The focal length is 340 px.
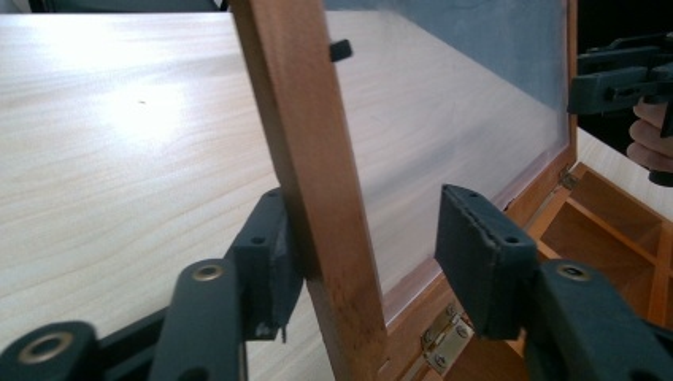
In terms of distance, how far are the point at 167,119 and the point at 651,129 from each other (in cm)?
35.2

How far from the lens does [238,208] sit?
19.9 cm

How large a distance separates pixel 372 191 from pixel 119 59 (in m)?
0.265

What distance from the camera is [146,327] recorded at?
0.203 feet

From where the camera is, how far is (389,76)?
0.096m

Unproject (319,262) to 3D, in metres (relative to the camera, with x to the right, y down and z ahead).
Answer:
(-0.003, 0.016, 0.074)

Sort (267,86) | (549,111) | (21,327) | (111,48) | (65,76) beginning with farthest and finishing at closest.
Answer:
1. (111,48)
2. (65,76)
3. (549,111)
4. (21,327)
5. (267,86)

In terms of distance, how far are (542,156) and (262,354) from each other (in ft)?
0.618

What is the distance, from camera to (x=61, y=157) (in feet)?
0.613

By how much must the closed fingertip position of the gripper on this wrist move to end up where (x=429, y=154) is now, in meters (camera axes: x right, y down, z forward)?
(0.020, -0.018, 0.001)

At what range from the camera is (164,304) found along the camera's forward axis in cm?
15.1

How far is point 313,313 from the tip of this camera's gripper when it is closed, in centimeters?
8.1

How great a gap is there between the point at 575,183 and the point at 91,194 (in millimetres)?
298

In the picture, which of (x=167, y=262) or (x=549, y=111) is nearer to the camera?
(x=167, y=262)

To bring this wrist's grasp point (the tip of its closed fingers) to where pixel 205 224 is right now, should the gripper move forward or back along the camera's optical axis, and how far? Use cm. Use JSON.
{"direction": "forward", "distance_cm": 7.3}

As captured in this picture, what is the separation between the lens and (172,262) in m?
0.165

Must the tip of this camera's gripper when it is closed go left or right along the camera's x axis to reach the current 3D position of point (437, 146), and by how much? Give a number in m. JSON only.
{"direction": "right", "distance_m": 0.024}

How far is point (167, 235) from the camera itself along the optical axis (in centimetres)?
17.4

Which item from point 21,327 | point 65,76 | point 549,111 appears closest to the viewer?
point 21,327

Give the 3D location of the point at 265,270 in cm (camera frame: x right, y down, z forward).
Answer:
(-1.4, 1.6, 6.8)

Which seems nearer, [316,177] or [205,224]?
[316,177]

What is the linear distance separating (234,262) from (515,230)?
0.187 ft

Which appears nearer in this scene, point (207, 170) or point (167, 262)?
point (167, 262)

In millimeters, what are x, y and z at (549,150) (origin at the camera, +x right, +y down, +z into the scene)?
(133, -25, 211)

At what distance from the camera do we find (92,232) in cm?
16.3

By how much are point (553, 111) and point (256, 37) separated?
0.695ft

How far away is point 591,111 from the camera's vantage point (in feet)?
0.699
